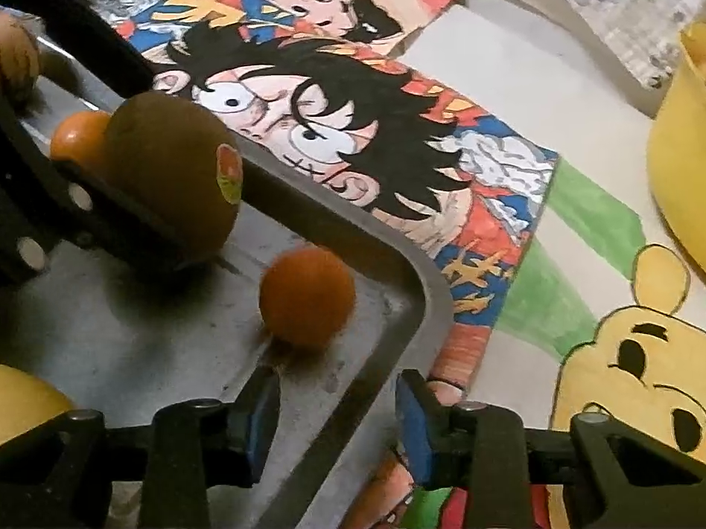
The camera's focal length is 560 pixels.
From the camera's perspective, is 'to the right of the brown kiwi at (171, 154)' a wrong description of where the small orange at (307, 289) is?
No.
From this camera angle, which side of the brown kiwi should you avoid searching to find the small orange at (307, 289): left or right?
Left.
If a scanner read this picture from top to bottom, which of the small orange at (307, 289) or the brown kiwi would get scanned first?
The brown kiwi.
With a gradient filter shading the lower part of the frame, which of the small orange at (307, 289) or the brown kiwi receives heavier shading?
The small orange.
